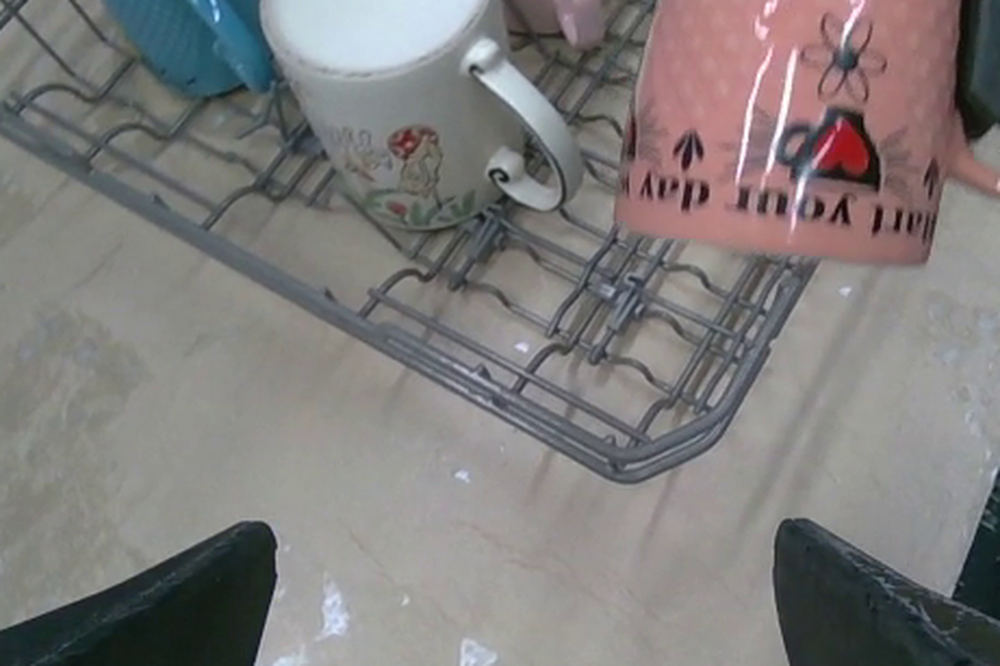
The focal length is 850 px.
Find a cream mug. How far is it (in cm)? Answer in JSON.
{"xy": [380, 14], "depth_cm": 35.0}
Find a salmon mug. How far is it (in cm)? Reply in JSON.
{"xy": [797, 124], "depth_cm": 15.7}
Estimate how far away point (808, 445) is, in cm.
40.0
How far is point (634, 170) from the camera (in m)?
0.179
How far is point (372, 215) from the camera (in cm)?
44.0
